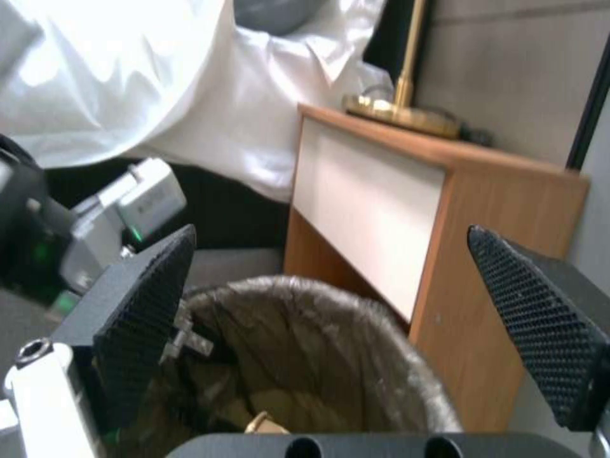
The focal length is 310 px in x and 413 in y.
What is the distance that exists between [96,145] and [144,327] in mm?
458

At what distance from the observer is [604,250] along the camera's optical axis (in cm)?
42.2

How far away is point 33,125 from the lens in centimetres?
41.0

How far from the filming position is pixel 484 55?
0.57 metres

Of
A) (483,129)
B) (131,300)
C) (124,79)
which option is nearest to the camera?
(131,300)

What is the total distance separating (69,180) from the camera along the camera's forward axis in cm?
47.5

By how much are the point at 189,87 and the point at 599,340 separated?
0.54 metres

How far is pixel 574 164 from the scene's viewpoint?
451mm

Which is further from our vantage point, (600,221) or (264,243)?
(264,243)

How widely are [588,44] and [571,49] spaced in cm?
1.9

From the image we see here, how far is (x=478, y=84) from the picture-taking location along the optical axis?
585 mm

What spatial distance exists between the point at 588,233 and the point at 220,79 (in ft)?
1.99

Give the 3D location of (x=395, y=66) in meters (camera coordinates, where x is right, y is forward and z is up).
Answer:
(0.221, 0.745, 0.293)

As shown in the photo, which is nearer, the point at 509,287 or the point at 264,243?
the point at 509,287

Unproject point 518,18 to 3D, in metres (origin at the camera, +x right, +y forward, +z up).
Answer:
(0.362, 0.513, 0.264)

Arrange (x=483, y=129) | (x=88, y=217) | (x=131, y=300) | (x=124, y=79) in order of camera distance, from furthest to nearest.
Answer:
1. (x=483, y=129)
2. (x=124, y=79)
3. (x=88, y=217)
4. (x=131, y=300)

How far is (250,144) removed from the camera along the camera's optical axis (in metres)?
0.60

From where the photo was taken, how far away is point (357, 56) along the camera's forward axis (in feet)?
2.18

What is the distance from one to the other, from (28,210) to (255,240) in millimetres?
489

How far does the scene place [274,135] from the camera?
2.019ft

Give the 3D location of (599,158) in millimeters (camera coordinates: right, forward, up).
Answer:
(412, 424, 71)

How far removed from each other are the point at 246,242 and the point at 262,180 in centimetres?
11.6

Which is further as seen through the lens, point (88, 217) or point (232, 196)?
point (232, 196)
